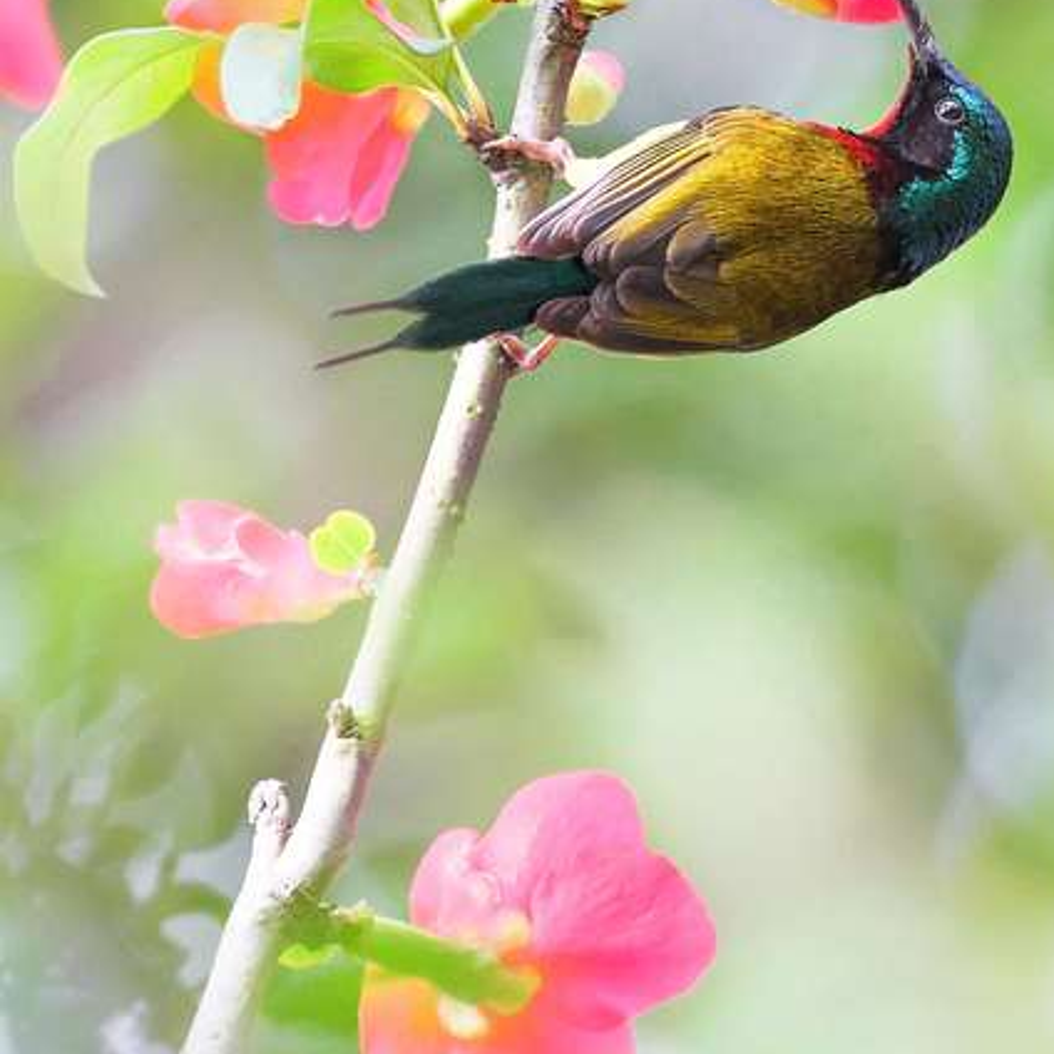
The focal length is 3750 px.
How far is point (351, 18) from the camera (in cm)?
42.9
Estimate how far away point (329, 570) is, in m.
0.46
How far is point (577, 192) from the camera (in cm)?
45.3
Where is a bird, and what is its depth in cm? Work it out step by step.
Position in the image: (732, 227)
Endpoints: (324, 361), (1010, 137)
Apparent span = √((1010 − 324)² + (361 − 137)²) = 722 px
Actual span ≈ 9.2 cm
Distance = focal length × actual span ÷ apparent span = 3750 × 9.2 ÷ 722 = 47.8 cm
